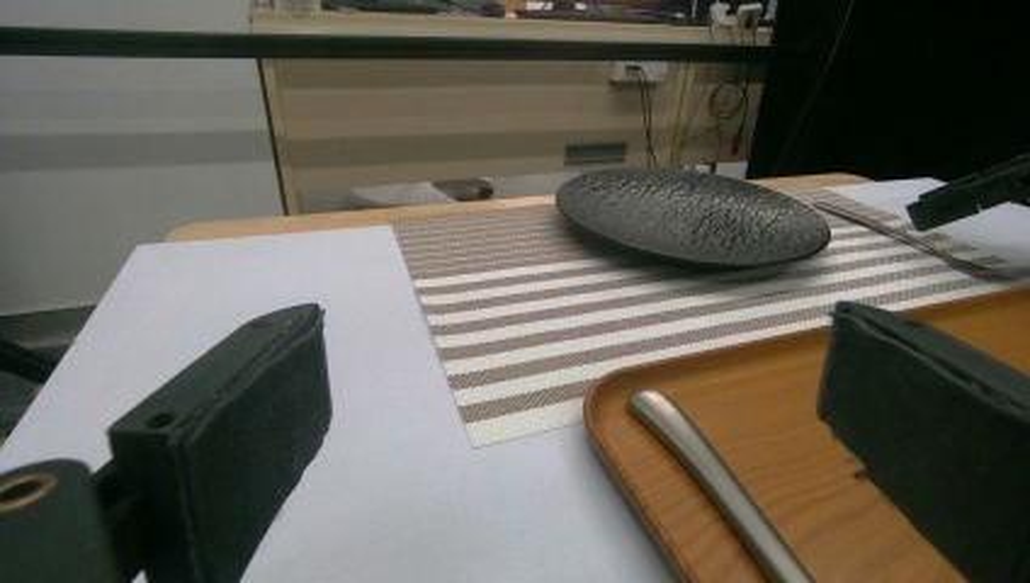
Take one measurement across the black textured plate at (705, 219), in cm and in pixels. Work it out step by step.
Real size ≈ 20.0 cm
Edges: (560, 190), (827, 243)
Size in the image = √((827 - 560)² + (243 - 190)²) = 272 px
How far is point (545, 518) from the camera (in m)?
0.185
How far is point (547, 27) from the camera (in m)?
1.309
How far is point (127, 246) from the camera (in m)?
1.242
